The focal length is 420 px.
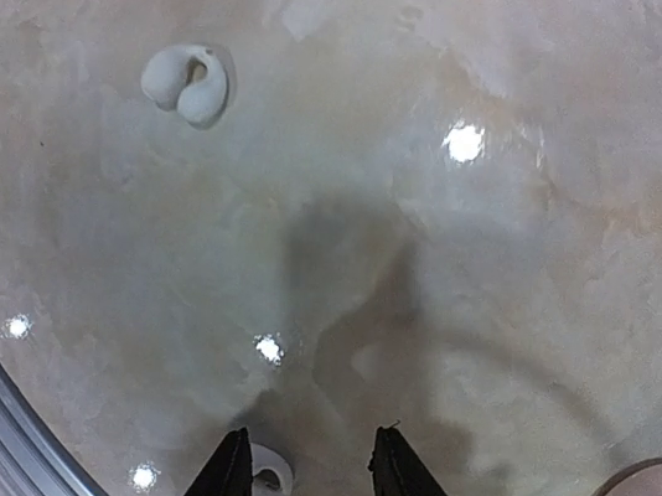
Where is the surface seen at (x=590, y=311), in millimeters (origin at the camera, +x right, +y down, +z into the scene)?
(77, 19, 108)

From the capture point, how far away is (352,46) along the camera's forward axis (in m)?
0.113

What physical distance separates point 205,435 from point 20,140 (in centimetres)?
14.1

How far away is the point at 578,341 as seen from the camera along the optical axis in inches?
4.31

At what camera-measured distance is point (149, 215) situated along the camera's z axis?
131mm

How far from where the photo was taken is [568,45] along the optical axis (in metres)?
0.101

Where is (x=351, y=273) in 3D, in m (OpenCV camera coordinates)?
(0.006, 0.007, 0.120)

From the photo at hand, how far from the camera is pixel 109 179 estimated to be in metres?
0.133

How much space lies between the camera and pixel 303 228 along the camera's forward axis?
12.2 centimetres

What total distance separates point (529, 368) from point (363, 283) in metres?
0.057

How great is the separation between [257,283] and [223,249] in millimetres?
15

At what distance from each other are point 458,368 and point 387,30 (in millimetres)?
101

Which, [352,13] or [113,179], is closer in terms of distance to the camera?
[352,13]

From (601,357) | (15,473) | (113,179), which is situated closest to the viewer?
(601,357)

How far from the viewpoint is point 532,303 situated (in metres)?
0.111

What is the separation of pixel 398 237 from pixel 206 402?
0.084 meters

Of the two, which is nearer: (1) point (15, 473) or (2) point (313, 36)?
(2) point (313, 36)

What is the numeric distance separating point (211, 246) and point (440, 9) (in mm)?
100

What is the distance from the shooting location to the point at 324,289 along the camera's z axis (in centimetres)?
12.2

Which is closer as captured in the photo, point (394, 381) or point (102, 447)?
point (394, 381)

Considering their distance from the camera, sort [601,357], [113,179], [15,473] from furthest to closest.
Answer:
[15,473]
[113,179]
[601,357]

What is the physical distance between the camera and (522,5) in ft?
0.337

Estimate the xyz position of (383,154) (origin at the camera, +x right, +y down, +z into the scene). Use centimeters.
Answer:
(1.5, -2.6, 11.5)
